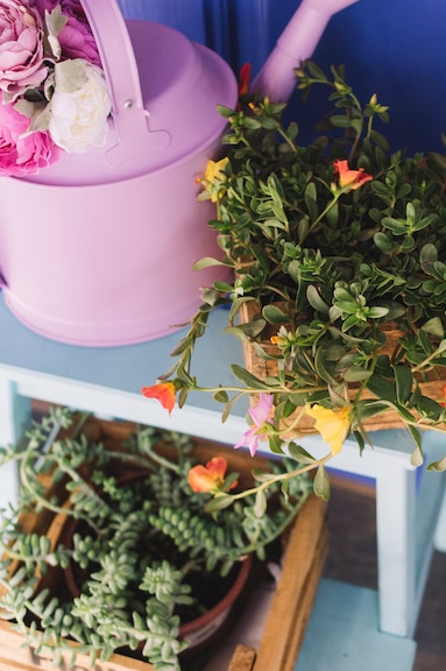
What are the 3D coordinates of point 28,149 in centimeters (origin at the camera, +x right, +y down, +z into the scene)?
(-15, -15, 73)

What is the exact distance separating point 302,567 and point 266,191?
47 centimetres

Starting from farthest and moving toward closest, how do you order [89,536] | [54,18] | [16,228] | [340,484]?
1. [340,484]
2. [89,536]
3. [16,228]
4. [54,18]

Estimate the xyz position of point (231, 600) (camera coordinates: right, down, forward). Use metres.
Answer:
(0.01, 0.30, 1.04)

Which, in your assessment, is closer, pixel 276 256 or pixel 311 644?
pixel 276 256

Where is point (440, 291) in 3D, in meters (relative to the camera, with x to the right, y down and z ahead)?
(0.17, -0.03, 0.72)

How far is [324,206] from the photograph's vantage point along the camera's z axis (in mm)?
820

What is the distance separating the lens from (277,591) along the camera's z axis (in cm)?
102

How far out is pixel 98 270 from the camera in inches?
33.2

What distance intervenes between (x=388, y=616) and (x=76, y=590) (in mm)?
370

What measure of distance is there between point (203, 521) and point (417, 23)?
580mm

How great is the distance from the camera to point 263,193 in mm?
797

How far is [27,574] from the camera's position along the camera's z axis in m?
1.01

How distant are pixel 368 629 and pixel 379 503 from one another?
0.25 meters

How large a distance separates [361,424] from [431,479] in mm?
614

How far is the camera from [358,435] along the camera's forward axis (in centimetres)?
73

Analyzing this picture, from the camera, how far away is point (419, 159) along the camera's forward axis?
85cm

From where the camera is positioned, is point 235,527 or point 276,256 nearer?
point 276,256

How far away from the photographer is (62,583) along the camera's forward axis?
43.1 inches

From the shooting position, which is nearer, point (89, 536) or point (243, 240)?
point (243, 240)

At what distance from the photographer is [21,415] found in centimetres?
106

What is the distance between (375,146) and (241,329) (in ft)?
1.01

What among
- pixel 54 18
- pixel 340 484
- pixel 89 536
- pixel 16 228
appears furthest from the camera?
pixel 340 484
